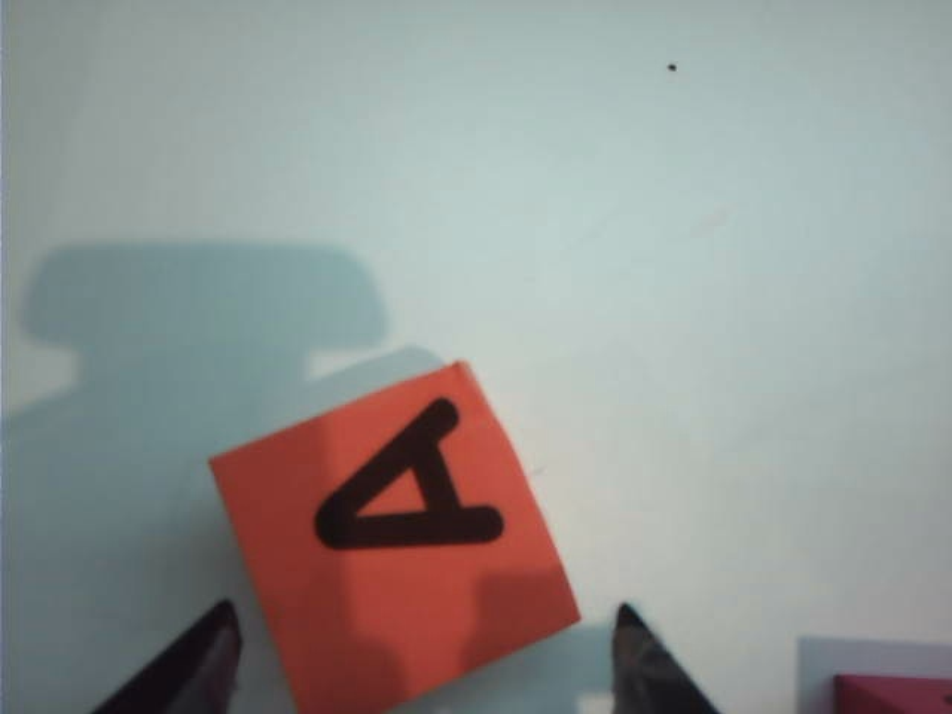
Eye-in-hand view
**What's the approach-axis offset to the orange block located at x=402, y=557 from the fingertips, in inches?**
0.7 inches.

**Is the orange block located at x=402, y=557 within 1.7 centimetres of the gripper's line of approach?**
Yes.

